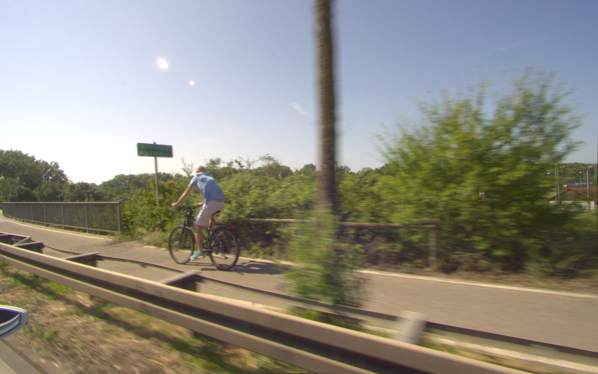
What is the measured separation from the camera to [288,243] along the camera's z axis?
228 inches

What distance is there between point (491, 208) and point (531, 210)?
1.90 feet

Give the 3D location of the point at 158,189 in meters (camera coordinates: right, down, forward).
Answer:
(-3.89, -0.09, 8.47)

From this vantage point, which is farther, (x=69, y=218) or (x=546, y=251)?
(x=69, y=218)

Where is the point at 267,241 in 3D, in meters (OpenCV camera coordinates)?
(-0.69, 1.02, 6.65)

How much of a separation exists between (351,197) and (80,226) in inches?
381

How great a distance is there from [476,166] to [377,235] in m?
2.23

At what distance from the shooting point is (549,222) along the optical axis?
4371 mm

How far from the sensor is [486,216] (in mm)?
4647

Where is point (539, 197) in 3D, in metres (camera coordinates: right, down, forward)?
(3.31, 0.07, 4.20)

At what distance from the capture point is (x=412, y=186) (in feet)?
17.1

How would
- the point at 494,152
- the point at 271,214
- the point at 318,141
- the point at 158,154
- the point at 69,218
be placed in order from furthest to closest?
the point at 69,218, the point at 158,154, the point at 271,214, the point at 494,152, the point at 318,141

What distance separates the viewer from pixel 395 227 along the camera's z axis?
495 centimetres

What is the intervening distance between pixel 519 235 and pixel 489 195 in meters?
0.69

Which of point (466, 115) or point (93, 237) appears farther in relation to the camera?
point (93, 237)

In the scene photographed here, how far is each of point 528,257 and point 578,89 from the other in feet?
8.17

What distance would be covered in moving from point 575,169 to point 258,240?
17.1ft

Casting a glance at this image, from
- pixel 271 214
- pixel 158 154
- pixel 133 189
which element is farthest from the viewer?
pixel 133 189

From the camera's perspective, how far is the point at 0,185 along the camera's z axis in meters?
45.3

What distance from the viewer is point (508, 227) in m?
4.46

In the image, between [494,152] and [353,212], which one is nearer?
[494,152]

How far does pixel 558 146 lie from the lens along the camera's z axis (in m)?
4.42

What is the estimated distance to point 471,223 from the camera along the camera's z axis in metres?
4.52
